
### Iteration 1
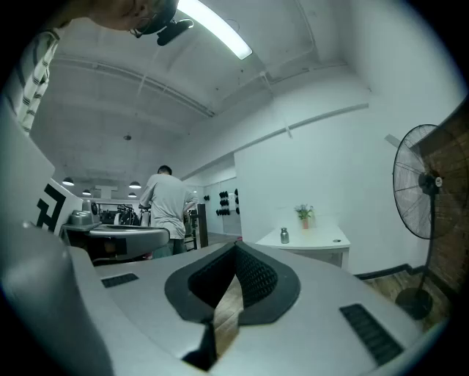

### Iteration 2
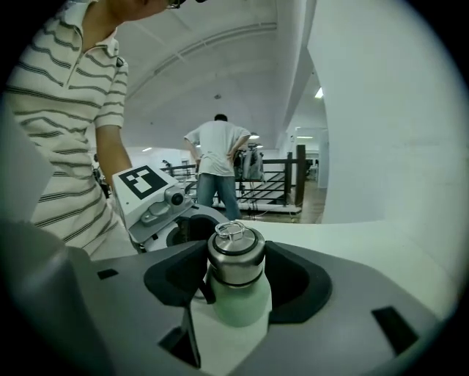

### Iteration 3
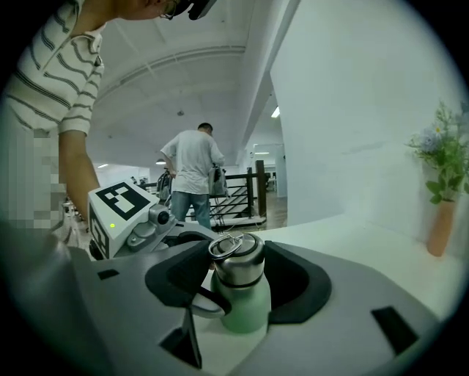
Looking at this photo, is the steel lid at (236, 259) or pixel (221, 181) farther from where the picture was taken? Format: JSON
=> {"estimate": "pixel (221, 181)"}
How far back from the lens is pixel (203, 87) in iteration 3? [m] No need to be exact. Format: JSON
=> {"estimate_m": 2.3}
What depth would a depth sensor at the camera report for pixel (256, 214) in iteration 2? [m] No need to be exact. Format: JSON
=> {"estimate_m": 2.1}
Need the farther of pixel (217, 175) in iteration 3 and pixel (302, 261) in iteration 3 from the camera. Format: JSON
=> {"estimate": "pixel (217, 175) in iteration 3"}
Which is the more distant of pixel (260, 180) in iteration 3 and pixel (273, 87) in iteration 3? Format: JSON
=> {"estimate": "pixel (260, 180) in iteration 3"}
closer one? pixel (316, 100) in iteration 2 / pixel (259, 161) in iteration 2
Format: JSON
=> {"estimate": "pixel (259, 161) in iteration 2"}
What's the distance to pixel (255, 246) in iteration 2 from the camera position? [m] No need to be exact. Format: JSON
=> {"estimate_m": 0.1}
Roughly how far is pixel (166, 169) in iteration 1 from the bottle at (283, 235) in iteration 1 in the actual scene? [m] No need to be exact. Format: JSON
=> {"estimate_m": 1.6}
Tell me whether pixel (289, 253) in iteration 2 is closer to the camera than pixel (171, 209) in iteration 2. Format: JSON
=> {"estimate": true}
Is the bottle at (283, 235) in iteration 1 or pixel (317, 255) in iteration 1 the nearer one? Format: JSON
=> {"estimate": "pixel (317, 255) in iteration 1"}
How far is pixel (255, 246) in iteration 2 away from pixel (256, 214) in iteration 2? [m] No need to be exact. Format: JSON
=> {"estimate_m": 2.2}
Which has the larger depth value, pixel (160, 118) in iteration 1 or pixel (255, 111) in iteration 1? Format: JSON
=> {"estimate": "pixel (160, 118) in iteration 1"}
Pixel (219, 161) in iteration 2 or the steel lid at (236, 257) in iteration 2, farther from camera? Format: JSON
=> {"estimate": "pixel (219, 161) in iteration 2"}
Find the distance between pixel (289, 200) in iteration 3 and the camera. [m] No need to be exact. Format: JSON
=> {"estimate_m": 1.0}
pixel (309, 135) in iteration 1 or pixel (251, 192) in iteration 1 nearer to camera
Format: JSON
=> {"estimate": "pixel (309, 135) in iteration 1"}
